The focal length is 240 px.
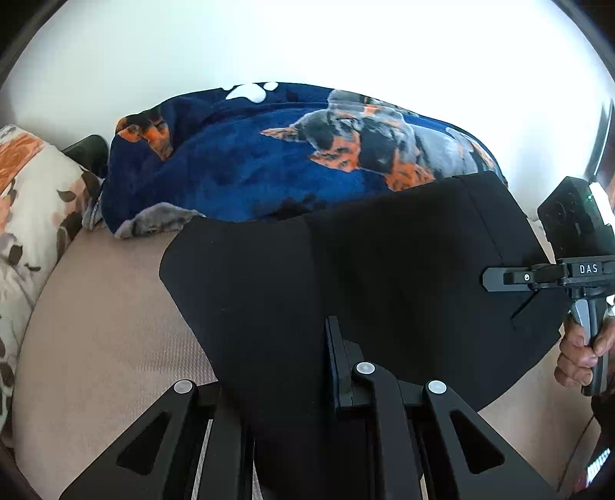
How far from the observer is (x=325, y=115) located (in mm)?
284

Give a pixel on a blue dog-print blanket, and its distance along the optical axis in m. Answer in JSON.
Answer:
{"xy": [292, 162], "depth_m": 0.256}

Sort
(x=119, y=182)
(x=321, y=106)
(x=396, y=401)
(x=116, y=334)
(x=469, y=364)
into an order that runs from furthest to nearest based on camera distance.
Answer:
1. (x=321, y=106)
2. (x=119, y=182)
3. (x=116, y=334)
4. (x=469, y=364)
5. (x=396, y=401)

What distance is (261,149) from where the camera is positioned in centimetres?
24.6

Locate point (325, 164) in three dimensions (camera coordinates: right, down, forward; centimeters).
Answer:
(2.1, -11.4, 26.5)

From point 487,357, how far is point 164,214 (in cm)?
34.0

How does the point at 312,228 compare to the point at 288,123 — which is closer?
the point at 312,228

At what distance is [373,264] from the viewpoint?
156mm

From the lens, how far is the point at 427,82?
32.7 cm

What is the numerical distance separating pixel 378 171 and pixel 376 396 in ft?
0.906

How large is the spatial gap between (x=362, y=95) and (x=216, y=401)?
1.481 feet

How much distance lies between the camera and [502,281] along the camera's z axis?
0.140 meters

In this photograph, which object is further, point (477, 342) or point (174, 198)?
point (174, 198)

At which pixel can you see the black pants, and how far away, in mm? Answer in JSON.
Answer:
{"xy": [365, 277], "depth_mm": 151}

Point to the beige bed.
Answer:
[100,331]

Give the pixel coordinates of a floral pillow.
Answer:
(27, 215)

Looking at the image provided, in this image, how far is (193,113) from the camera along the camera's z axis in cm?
26.1

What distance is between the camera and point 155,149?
0.231 meters

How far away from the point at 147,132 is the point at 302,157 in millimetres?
208

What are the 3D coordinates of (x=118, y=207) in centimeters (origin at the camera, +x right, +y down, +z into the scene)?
(-23.3, -6.6, 22.0)

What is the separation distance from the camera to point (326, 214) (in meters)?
0.176
